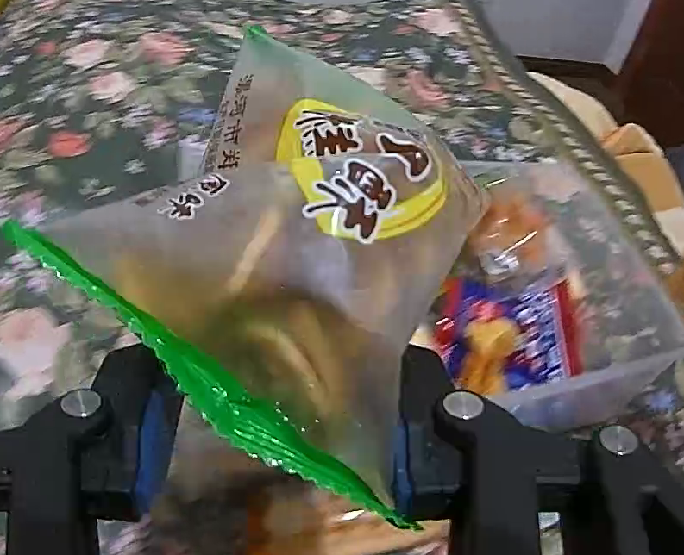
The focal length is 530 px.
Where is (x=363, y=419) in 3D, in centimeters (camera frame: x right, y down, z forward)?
(0.4, 2.3, 8.3)

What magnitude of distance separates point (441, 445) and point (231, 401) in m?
0.032

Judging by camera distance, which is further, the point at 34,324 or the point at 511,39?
the point at 511,39

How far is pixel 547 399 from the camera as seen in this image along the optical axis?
210 mm

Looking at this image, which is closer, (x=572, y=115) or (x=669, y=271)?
(x=669, y=271)

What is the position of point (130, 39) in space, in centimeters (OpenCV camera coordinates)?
(-18.0, -20.0, 39.4)

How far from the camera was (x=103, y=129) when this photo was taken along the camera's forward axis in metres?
0.328

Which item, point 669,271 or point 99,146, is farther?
point 669,271

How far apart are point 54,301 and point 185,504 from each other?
130 millimetres

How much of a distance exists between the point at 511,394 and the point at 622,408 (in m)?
0.129

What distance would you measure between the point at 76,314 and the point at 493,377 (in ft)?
0.710

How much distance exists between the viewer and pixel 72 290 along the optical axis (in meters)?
0.267

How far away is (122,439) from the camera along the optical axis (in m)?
0.073

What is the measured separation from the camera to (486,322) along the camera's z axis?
24.8cm

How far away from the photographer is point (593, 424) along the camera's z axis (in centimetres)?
28.2

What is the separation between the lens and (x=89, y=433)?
7.1cm

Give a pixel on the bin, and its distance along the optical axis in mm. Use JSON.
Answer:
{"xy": [612, 316], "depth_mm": 303}

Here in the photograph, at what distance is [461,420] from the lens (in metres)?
0.079
